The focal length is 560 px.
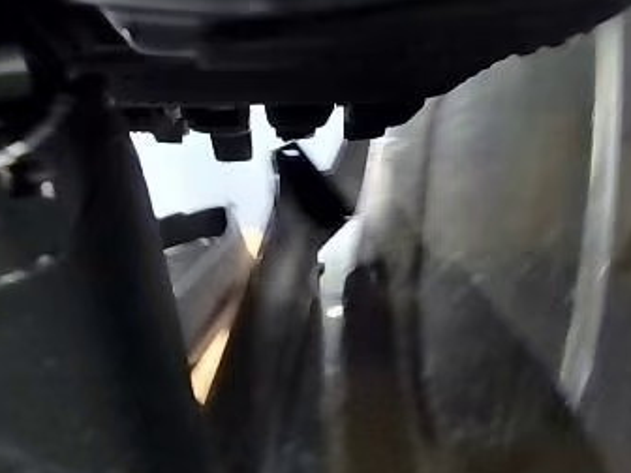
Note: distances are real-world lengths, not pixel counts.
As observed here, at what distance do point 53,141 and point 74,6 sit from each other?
0.044 ft

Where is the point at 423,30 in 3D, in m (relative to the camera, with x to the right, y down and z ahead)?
(0.012, -0.023, 0.066)

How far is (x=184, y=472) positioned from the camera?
0.072m

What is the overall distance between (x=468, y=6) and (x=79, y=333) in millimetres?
54

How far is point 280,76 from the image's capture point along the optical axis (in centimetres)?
7.2

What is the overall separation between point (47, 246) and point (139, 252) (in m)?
0.012

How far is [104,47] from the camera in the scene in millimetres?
59

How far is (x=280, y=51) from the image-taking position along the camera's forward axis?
0.214 feet

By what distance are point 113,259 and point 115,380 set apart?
1.4cm

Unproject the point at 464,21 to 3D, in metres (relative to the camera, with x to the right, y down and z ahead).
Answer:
(0.016, -0.024, 0.065)

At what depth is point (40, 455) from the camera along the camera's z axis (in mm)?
60

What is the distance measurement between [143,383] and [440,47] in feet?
0.175

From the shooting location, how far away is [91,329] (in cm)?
5.8

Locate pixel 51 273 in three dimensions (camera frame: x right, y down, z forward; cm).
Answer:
(-2.7, 0.4, 5.4)

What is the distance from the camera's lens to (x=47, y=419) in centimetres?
5.9

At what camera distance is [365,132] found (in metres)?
0.101

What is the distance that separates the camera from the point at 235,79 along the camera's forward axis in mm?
71

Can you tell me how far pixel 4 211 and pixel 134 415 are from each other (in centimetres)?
2.8
